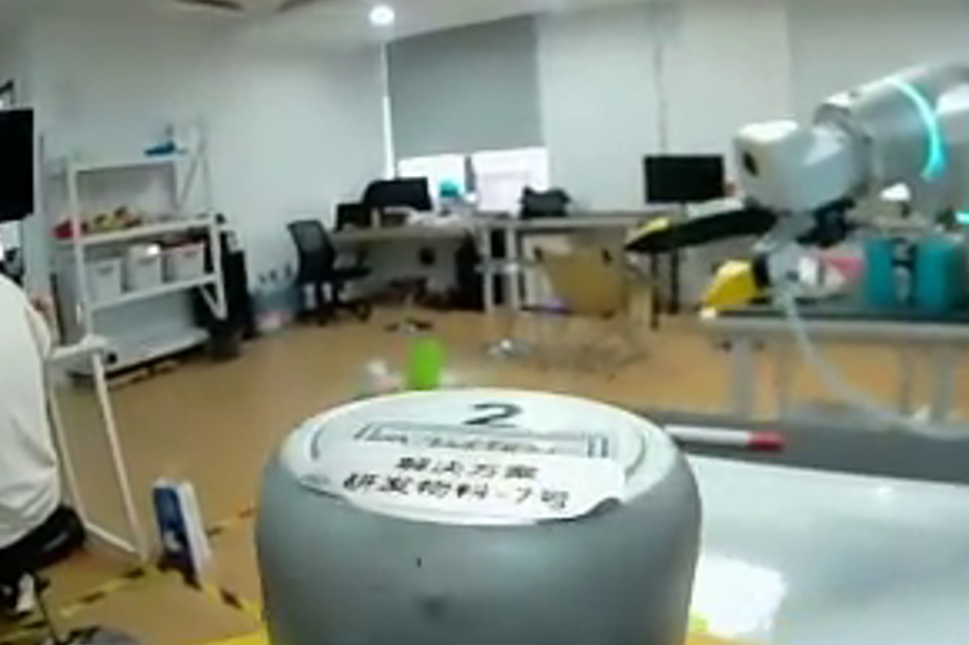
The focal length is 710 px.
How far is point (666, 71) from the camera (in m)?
5.022
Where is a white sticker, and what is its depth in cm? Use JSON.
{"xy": [432, 479], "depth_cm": 7.2}
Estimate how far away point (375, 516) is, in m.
0.065
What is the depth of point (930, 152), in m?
0.518
